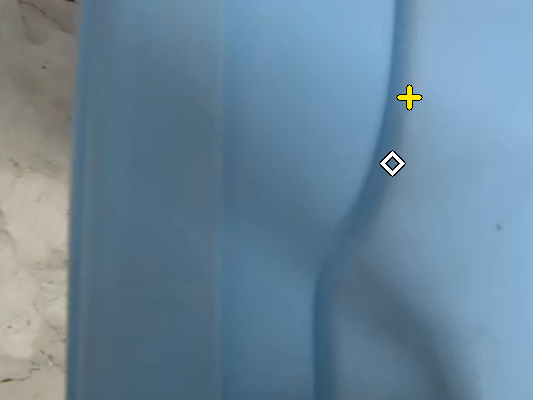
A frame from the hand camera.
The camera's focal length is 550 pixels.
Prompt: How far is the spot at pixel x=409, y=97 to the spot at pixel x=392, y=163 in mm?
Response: About 13 mm, straight-line.

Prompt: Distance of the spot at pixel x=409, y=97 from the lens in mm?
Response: The camera is 107 mm from the spot at pixel x=409, y=97.

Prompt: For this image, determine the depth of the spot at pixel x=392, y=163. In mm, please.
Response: Around 105 mm.

